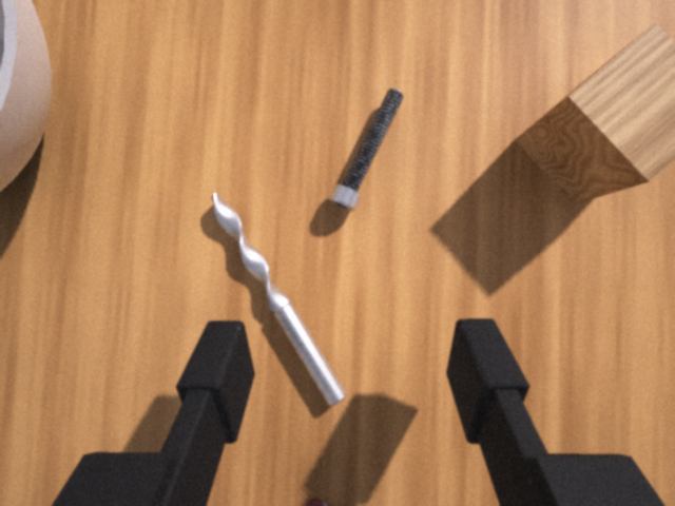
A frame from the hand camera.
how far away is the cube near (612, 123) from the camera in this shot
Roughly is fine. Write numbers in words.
Three inches
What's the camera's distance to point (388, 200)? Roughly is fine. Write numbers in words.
Five inches
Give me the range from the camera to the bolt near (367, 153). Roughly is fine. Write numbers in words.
Four inches
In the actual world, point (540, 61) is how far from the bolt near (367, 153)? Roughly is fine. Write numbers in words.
Three inches
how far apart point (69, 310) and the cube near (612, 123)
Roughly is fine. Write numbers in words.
Seven inches
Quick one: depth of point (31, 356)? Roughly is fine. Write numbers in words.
Five inches
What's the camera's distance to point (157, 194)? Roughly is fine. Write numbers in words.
Five inches
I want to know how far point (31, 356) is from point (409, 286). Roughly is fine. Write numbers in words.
Five inches
